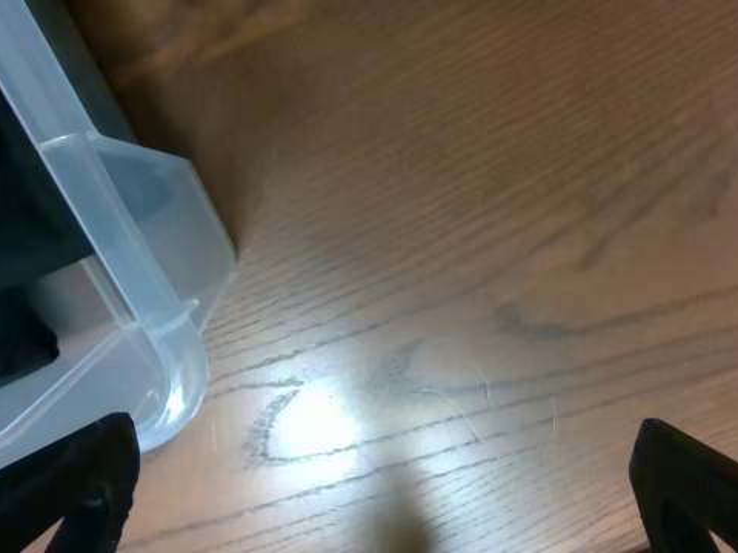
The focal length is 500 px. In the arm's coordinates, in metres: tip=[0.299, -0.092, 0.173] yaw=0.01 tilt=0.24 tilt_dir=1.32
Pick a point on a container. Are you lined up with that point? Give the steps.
Container: at (123, 337)
Going straight down, the gripper lands at: (365, 270)
Error right in the picture ≈ -0.136 m
Error up in the picture ≈ -0.039 m
Picture right, in the arm's axes = (cos(yaw), sin(yaw)) = (cos(0.01), sin(0.01)) = (1.000, 0.010)
Picture up, in the arm's axes = (-sin(yaw), cos(yaw)) = (-0.010, 1.000)
Move = error right · picture right + error up · picture up = -0.136 · (1.000, 0.010) + (-0.039) · (-0.010, 1.000) = (-0.136, -0.040) m
New position = tip + move = (0.299, -0.092) + (-0.136, -0.040) = (0.163, -0.132) m
Distance to move = √((-0.136)² + (-0.040)²) = 0.142 m
Lined up (within 0.02 m)? 0.142 ≥ 0.02, so no
